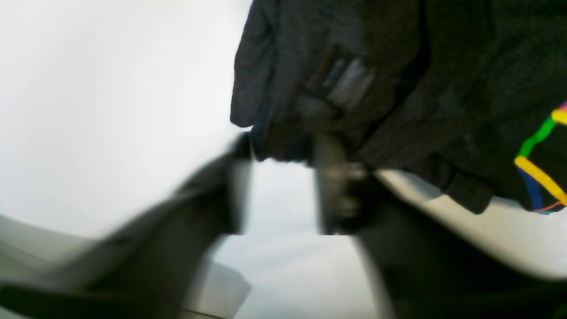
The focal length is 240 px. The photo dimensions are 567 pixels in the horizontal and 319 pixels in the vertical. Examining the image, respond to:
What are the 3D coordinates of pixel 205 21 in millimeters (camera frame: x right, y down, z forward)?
(-45, -77, 131)

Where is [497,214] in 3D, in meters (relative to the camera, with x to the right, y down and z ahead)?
(0.145, 0.036, 0.166)

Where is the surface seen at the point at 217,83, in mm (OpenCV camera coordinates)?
(-45, -50, 153)

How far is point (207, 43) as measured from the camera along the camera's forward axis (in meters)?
0.139

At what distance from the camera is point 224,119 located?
0.169 meters

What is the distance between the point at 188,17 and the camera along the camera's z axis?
132mm

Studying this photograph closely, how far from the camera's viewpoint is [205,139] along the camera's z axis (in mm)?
185

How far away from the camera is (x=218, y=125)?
17.3cm

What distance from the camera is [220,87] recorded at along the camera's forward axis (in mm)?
154

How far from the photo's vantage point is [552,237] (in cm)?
17.0

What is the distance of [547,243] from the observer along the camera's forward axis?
17.3 centimetres

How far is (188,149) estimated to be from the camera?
196 mm
